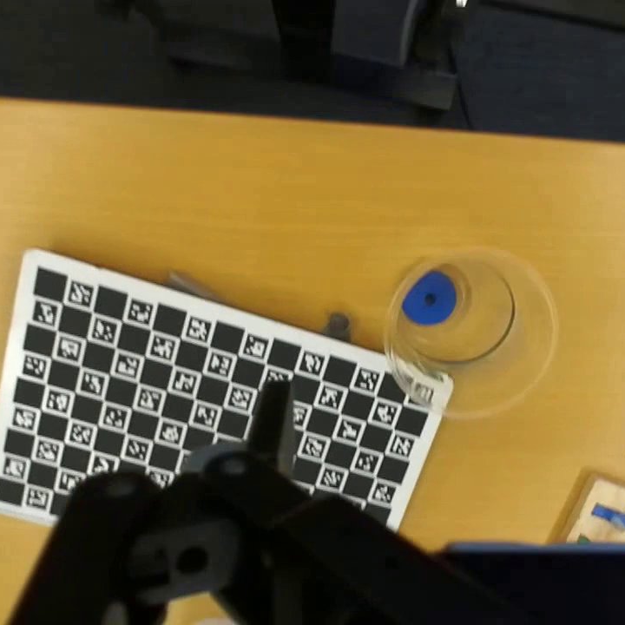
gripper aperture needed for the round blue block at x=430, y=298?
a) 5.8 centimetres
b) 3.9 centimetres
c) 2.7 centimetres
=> b
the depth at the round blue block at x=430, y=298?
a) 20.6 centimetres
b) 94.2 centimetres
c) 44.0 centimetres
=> c
